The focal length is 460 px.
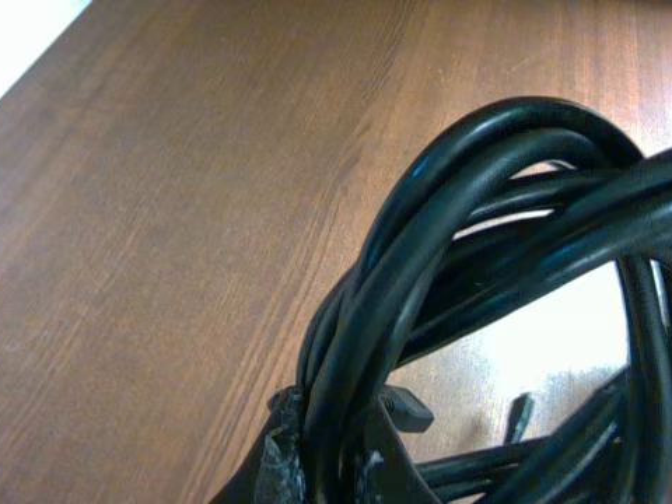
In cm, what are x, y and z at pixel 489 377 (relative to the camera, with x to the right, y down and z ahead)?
(12.4, 10.2, 36.6)

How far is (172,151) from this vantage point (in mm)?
483

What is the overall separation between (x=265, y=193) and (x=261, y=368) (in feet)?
0.576

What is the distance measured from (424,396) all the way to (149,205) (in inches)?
12.39

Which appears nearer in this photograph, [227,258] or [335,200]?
[227,258]

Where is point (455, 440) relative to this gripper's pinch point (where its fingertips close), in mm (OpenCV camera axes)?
(91, 109, 247)

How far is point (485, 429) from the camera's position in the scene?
1.136 ft

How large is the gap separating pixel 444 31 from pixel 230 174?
0.340 m

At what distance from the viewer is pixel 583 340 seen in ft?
1.250

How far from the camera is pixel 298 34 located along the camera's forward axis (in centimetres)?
57.9

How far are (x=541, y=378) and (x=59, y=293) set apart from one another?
41.9 cm

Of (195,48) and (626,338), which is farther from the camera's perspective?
(195,48)

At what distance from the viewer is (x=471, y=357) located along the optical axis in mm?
374

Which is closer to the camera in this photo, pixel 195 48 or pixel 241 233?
pixel 241 233

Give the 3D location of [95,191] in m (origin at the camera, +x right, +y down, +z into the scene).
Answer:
(-0.242, -0.061, 0.458)

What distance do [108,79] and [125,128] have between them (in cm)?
8.7

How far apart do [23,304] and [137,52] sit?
33.7 centimetres

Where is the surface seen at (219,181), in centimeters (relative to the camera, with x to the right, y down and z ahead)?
(-11.9, -7.2, 46.4)

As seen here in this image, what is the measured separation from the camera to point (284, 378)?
366mm

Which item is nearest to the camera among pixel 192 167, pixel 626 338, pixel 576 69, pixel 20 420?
pixel 20 420

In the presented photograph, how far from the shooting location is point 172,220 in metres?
0.440

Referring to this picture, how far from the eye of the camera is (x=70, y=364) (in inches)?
14.64

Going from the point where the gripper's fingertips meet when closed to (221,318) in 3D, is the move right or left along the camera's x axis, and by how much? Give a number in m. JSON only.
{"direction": "left", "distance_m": 0.098}

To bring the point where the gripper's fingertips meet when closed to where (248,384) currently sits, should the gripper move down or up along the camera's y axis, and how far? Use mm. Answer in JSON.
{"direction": "down", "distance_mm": 72}

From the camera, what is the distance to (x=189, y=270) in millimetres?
413

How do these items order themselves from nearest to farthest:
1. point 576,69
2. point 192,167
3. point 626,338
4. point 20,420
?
point 20,420
point 626,338
point 192,167
point 576,69

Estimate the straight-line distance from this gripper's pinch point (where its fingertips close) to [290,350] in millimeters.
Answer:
287
